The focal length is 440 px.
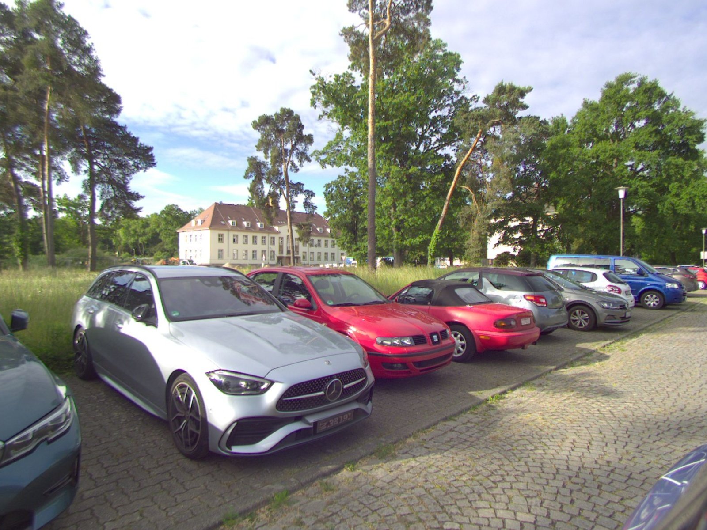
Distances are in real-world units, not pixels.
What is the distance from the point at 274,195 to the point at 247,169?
4.87 meters

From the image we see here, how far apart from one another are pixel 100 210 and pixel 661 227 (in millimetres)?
65844

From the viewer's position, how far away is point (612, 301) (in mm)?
10973

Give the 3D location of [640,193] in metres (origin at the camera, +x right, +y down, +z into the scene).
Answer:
(35.04, -8.43, 56.31)

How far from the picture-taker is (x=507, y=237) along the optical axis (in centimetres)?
5523

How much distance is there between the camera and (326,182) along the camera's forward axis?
7761cm

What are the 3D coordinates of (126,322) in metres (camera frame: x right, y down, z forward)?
(-2.41, 0.59, 4.52)

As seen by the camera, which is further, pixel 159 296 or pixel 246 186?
pixel 246 186

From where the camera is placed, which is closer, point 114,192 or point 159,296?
point 159,296

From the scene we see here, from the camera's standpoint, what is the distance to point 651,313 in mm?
14817

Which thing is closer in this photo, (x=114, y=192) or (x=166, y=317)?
(x=166, y=317)

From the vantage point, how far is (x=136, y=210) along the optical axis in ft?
145

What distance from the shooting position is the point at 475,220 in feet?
159

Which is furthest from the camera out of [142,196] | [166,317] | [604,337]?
[142,196]

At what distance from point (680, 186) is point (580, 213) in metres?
12.6

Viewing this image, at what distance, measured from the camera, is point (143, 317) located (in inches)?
159

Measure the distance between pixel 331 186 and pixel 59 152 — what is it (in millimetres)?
47486

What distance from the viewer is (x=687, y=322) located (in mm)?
12412

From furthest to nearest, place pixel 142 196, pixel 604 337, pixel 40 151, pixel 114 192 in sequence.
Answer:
pixel 142 196
pixel 114 192
pixel 40 151
pixel 604 337

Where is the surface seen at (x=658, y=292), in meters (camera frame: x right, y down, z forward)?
(11.18, 0.95, 17.03)

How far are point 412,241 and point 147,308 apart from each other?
45382 millimetres

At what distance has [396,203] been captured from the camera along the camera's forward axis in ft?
166

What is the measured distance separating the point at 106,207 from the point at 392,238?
31.8 metres
